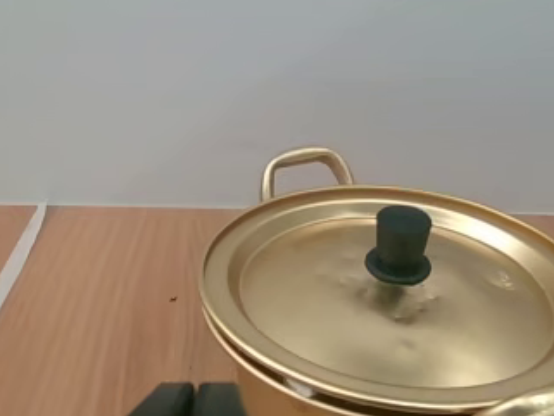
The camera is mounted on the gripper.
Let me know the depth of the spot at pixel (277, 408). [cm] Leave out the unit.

25

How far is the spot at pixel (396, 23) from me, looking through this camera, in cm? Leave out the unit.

44

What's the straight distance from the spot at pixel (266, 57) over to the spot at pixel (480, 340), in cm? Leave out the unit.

26

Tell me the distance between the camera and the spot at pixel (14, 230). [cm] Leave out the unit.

46

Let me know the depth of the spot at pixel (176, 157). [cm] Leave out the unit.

48

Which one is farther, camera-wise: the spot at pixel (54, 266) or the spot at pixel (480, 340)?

spot at pixel (54, 266)

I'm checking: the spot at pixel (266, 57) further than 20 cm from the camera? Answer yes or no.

yes

